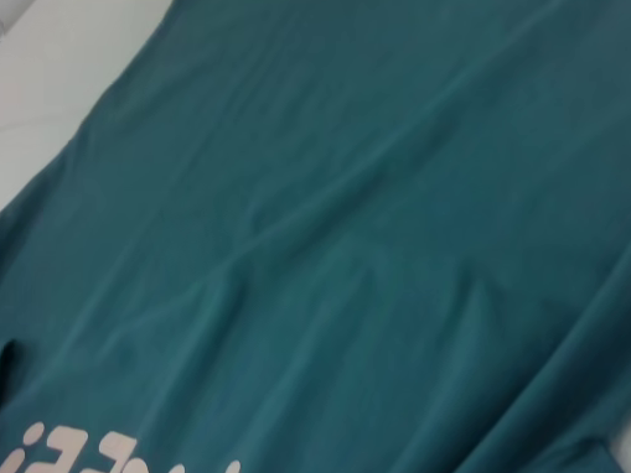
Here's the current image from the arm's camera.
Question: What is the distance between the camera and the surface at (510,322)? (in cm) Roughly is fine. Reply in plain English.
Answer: From the lens, the surface at (510,322) is about 30 cm away.

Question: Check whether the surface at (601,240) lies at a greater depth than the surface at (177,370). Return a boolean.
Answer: false

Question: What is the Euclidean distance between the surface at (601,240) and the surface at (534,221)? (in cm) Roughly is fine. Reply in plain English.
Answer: Going straight from the surface at (601,240) to the surface at (534,221) covers 3 cm.

